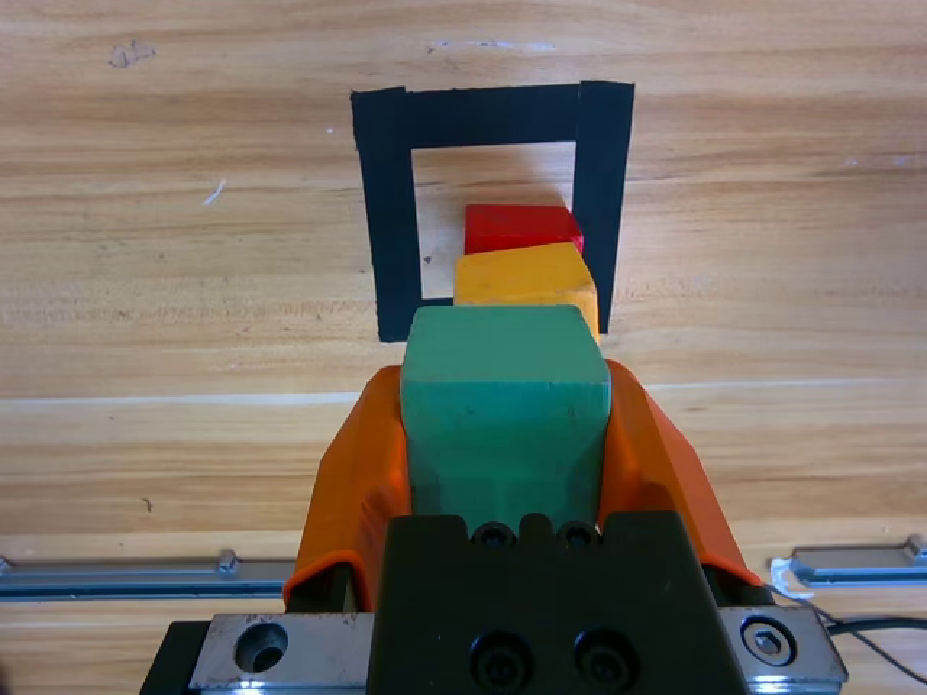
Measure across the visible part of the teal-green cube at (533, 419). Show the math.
Physical size ≈ 4.1 cm
Edges: (403, 419), (607, 419)
Apparent size = 607 − 403 = 204 px
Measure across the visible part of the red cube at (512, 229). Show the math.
Physical size ≈ 4.0 cm
Edges: (465, 229), (580, 229)
Apparent size = 580 − 465 = 115 px
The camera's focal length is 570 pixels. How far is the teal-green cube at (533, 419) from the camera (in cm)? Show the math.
Depth = focal length × physical size ÷ apparent size = 570 × 4.1 ÷ 204 = 11.5 cm
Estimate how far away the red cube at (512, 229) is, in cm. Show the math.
Depth = focal length × physical size ÷ apparent size = 570 × 4.0 ÷ 115 = 19.8 cm
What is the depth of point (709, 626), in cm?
6.5
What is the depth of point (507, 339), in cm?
12.6
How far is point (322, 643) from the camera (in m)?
0.074
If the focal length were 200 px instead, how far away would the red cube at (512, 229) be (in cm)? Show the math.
Depth = focal length × physical size ÷ apparent size = 200 × 4.0 ÷ 115 = 7.0 cm
